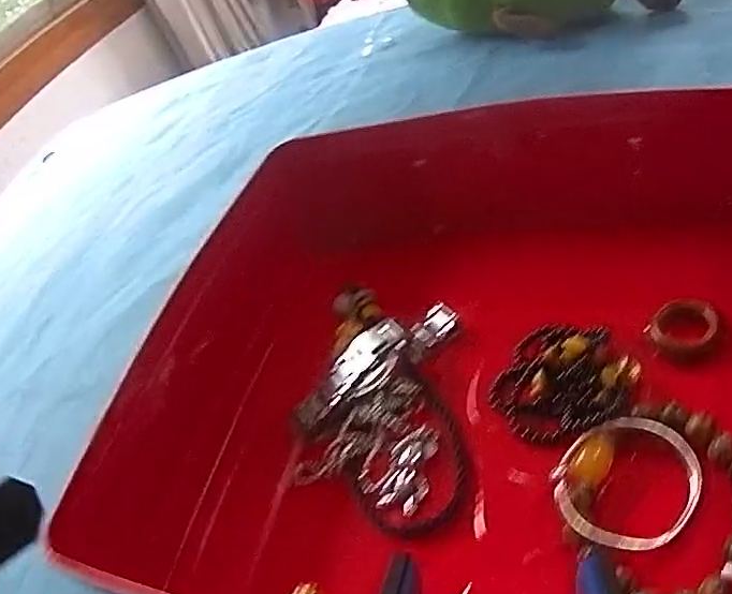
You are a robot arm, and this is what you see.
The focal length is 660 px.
what depth is the point at x=148, y=520 at
In millimetres, please. No need to be exact. Answer: 246
Along the viewing direction, how far away is the point at x=86, y=427 in millimetres? No need to be exact. Answer: 355
Now find how far the point at x=670, y=561 is from the point at x=532, y=137. In millimetres, please. No need to be exact. Answer: 188
Distance from camera: which is greater, the point at x=79, y=50 or the point at x=628, y=6? Answer: point at x=79, y=50
